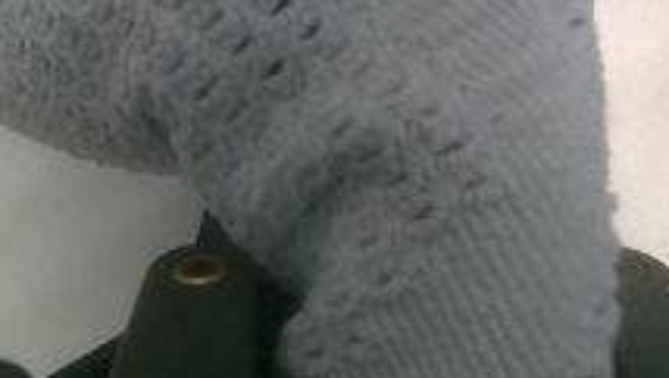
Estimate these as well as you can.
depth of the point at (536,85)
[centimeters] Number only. 7.0
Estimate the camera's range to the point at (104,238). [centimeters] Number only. 17.9
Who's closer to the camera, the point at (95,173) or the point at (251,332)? point at (251,332)
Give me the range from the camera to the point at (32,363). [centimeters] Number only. 17.6
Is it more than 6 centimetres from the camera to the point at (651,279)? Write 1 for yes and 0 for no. 1
